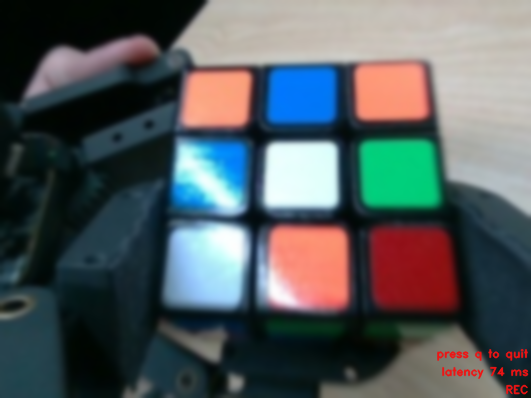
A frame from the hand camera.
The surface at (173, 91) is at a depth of 15cm.
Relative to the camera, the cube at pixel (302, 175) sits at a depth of 8cm.
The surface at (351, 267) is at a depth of 8cm.
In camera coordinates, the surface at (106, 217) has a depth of 8cm.
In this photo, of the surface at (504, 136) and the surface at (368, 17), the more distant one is the surface at (368, 17).
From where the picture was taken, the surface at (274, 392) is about 11cm away.
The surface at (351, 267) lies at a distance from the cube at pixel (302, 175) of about 2cm.
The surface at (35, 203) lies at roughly 12cm from the camera.
